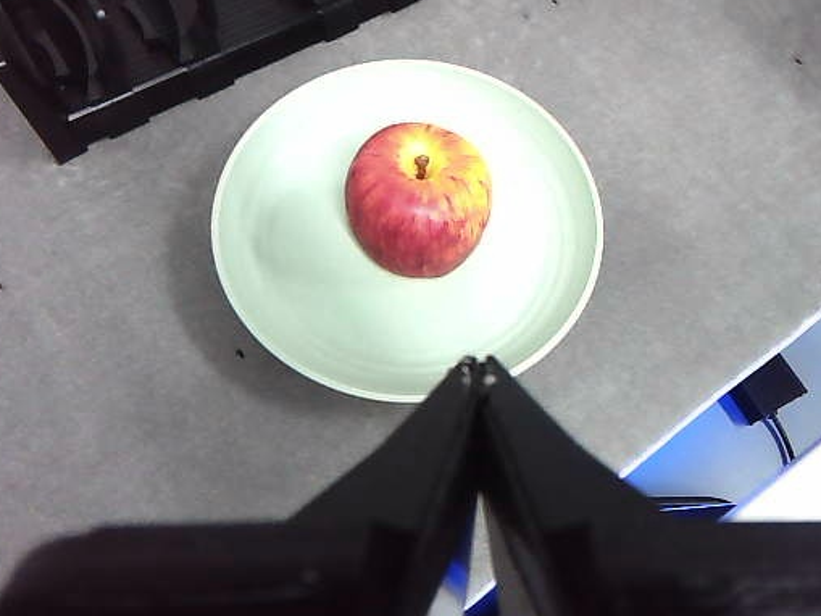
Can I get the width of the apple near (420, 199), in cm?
7 cm.

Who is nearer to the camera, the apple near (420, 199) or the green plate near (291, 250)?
The apple.

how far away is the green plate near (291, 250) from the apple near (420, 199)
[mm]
91 mm.

